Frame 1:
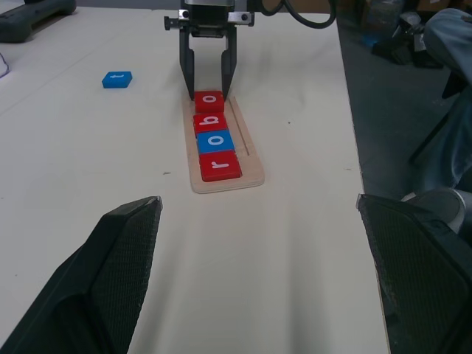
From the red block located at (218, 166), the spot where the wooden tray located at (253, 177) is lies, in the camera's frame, 1.2 inches right, 0.4 inches down and 0.0 inches back.
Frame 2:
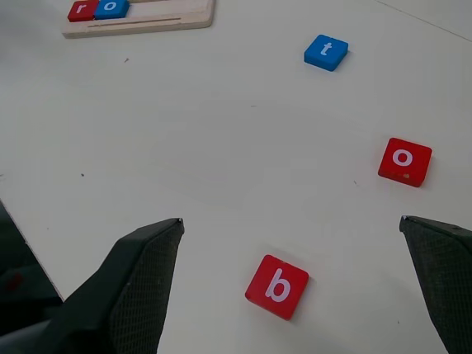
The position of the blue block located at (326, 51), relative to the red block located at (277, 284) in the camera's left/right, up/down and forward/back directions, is 1.9 inches right, 7.1 inches up and 3.5 inches forward.
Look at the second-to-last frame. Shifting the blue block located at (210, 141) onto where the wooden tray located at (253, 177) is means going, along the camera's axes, 1.6 inches right, 1.4 inches down and 1.0 inches back.
